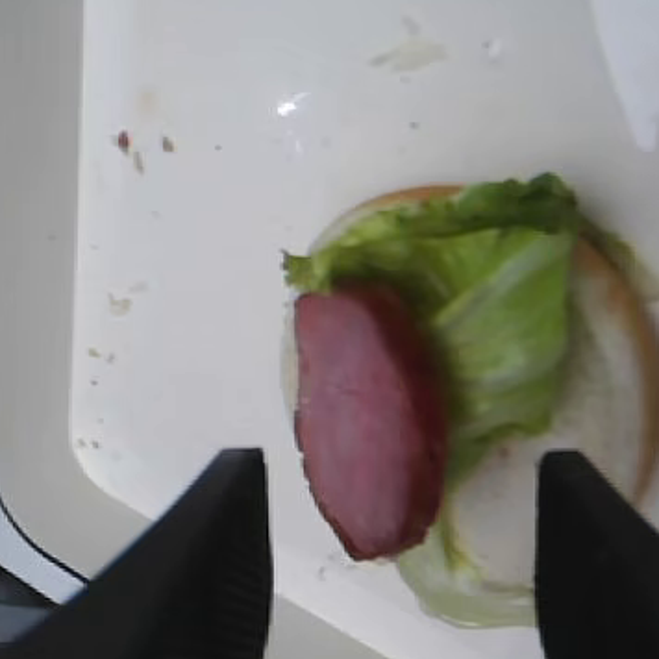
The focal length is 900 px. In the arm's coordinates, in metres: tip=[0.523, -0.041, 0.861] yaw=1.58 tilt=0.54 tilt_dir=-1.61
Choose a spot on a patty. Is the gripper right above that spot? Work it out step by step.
Patty: at (367, 417)
Where the gripper would land: (554, 320)
Error right in the image: about -0.032 m
Error up in the image: about -0.024 m
Image right, in the arm's axes = (cos(yaw), sin(yaw)) = (cos(1.58), sin(1.58)) = (-0.009, 1.000)
Image up, in the arm's axes = (-sin(yaw), cos(yaw)) = (-1.000, -0.009)
Move = error right * image right + error up * image up = -0.032 * (-0.009, 1.000) + (-0.024) * (-1.000, -0.009) = (0.024, -0.032) m
New position = tip + move = (0.523, -0.041) + (0.024, -0.032) = (0.547, -0.073) m
Distance to move = sqrt(0.024^2 + (-0.032)^2) = 0.040 m
Lined up (within 0.02 m)? 0.040 >= 0.02, so no
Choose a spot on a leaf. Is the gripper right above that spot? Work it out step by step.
Leaf: at (502, 291)
Where the gripper would land: (554, 320)
Error right in the image: about -0.008 m
Error up in the image: about 0.006 m
Image right, in the arm's axes = (cos(yaw), sin(yaw)) = (cos(1.58), sin(1.58)) = (-0.009, 1.000)
Image up, in the arm's axes = (-sin(yaw), cos(yaw)) = (-1.000, -0.009)
Move = error right * image right + error up * image up = -0.008 * (-0.009, 1.000) + 0.006 * (-1.000, -0.009) = (-0.006, -0.008) m
New position = tip + move = (0.523, -0.041) + (-0.006, -0.008) = (0.517, -0.049) m
Distance to move = sqrt((-0.006)^2 + (-0.008)^2) = 0.010 m
Lined up (within 0.02 m)? 0.010 < 0.02, so yes
